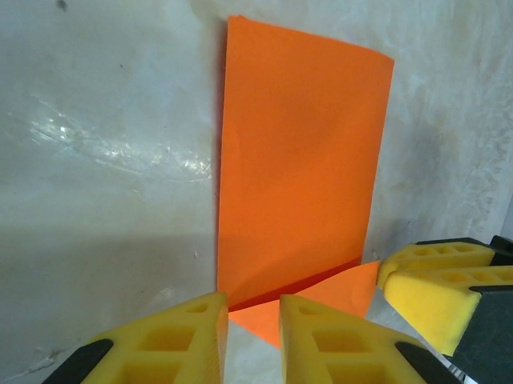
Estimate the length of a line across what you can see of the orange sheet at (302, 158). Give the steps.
Physical span ≈ 10.5 cm
Opposite edges: (294, 289), (311, 35)
Apparent span = √((311 − 294)² + (289 − 35)²) = 255 px
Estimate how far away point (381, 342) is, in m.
0.064
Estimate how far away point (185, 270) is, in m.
0.102
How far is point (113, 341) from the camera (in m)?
0.064
